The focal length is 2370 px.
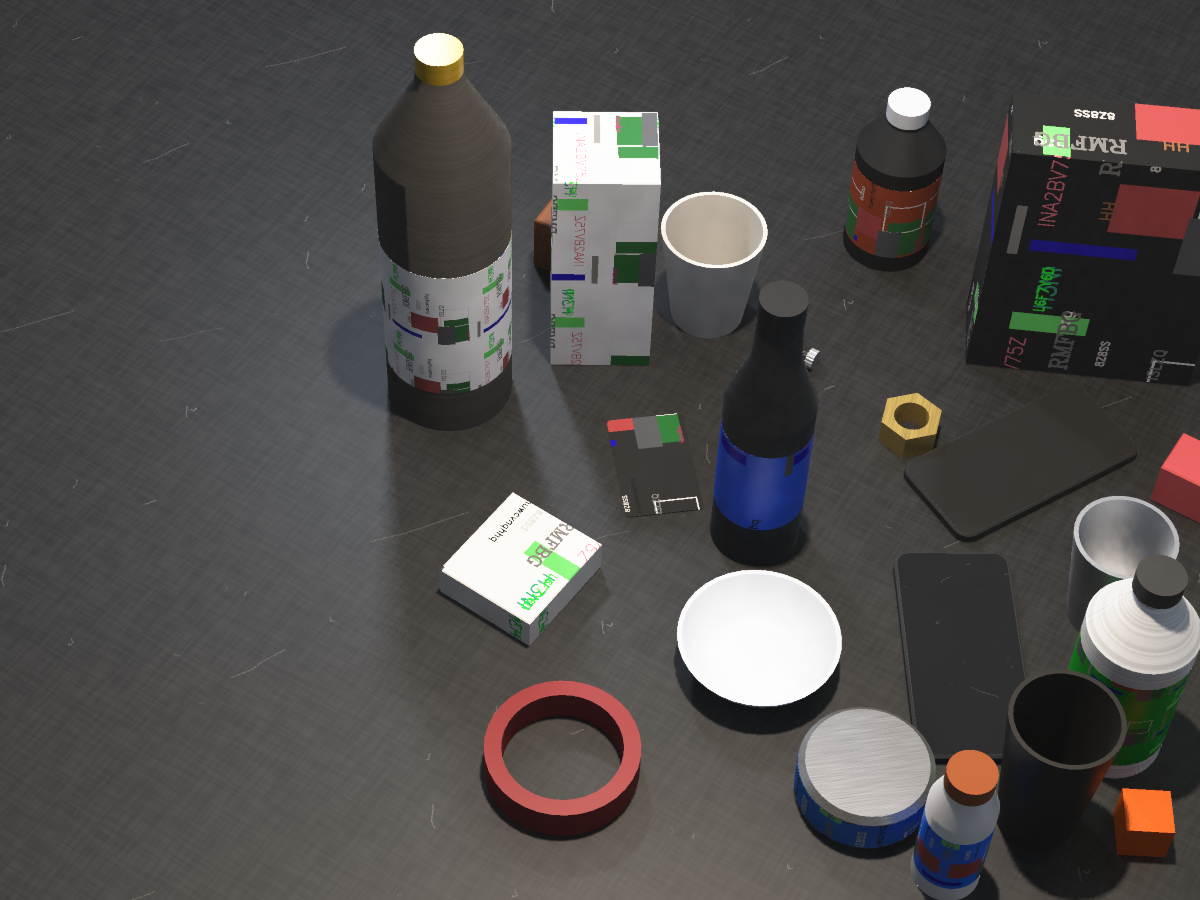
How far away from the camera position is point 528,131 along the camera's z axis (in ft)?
6.06

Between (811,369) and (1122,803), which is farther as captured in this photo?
(811,369)

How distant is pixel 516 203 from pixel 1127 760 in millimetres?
633

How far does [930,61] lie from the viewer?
6.274ft

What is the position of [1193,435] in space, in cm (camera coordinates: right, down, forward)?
(41.8, -1.0, 167.1)

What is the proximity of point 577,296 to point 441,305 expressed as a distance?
0.12 metres

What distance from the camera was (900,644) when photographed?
61.11 inches

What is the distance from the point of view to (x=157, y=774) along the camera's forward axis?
1.48m

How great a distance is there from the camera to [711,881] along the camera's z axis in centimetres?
143.9

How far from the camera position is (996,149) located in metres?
1.85

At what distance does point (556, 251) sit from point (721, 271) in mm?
121

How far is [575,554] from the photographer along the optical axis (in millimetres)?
1559

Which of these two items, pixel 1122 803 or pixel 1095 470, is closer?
pixel 1122 803

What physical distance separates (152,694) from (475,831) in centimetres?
23.0

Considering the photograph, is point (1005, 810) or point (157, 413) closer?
point (1005, 810)

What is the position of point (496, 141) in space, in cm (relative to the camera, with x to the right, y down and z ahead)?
(-6.5, -19.3, 148.6)

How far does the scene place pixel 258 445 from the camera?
1643 mm
